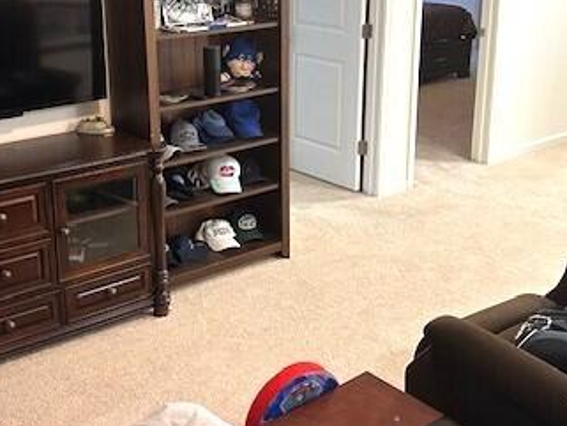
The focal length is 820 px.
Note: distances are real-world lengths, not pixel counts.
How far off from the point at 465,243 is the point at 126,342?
6.50 feet

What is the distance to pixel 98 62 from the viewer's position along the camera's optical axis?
11.8 feet

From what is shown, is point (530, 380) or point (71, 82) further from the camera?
point (71, 82)

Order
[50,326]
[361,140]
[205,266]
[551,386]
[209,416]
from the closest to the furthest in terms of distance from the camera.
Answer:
1. [209,416]
2. [551,386]
3. [50,326]
4. [205,266]
5. [361,140]

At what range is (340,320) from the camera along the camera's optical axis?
366 centimetres

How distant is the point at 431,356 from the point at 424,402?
0.56ft

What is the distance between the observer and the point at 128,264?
3.55 meters

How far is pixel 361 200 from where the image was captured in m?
5.14

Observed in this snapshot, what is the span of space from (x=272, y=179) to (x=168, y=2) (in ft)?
3.43

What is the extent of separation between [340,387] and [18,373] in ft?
5.09

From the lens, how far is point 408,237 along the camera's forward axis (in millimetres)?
4557

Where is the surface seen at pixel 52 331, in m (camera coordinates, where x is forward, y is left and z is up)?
(3.37, 0.96, -0.49)

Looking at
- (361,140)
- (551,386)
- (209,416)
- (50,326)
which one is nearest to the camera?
(209,416)

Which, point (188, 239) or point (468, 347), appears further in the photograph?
point (188, 239)

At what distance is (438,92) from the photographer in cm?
797

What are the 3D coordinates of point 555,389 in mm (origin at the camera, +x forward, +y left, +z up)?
(2098, -671, -436)

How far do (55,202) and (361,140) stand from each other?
2423 millimetres

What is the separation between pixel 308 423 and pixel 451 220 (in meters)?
2.92

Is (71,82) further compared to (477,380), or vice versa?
(71,82)

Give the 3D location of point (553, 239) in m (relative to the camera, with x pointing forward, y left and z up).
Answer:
(4.56, -1.46, -0.14)

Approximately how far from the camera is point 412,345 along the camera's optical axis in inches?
137

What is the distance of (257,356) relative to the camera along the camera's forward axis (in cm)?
336

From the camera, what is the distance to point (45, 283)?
130 inches
